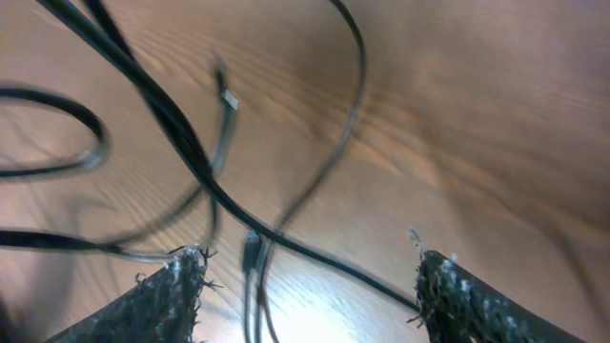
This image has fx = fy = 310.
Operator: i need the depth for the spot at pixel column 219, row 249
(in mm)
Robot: 309 mm
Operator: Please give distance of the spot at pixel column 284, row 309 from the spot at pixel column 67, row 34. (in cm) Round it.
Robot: 63 cm
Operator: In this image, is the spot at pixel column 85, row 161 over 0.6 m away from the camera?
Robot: nope
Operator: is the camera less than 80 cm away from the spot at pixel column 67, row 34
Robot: yep
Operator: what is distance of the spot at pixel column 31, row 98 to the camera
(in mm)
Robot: 539 mm
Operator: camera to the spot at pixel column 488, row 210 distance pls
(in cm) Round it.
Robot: 23 cm
